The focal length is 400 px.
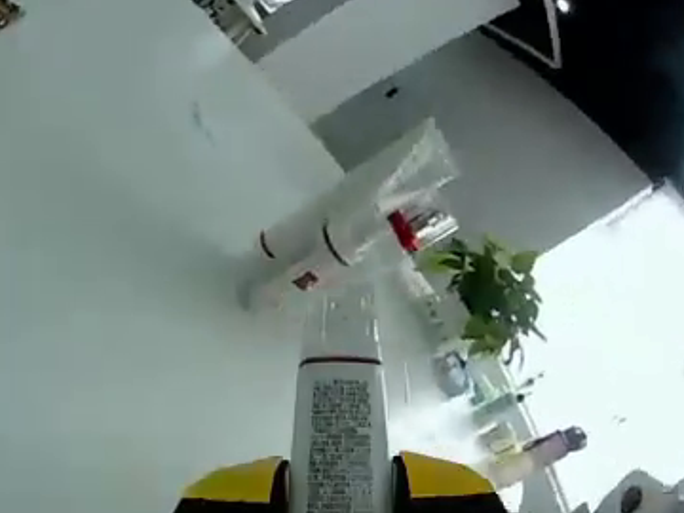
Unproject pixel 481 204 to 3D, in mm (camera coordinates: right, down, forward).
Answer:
(959, -364, 2633)

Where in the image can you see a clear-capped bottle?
[339,479]

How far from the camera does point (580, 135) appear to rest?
2494mm

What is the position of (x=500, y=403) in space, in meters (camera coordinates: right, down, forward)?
(0.510, 0.464, 1.150)

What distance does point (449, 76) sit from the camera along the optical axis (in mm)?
3188

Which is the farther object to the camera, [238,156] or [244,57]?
[244,57]

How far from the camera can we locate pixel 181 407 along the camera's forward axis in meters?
0.179

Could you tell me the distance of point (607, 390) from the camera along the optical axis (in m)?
1.875

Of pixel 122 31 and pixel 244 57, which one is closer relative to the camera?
pixel 122 31

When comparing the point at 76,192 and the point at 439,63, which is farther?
the point at 439,63

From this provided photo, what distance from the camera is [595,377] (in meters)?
1.938

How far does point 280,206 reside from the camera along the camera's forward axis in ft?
1.630

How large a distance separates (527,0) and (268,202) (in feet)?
10.613

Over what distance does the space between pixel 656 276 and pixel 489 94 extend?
75.45 inches

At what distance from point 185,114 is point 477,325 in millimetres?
863

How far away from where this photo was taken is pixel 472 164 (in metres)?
2.779

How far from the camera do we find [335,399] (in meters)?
0.112

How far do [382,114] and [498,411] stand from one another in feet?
9.073
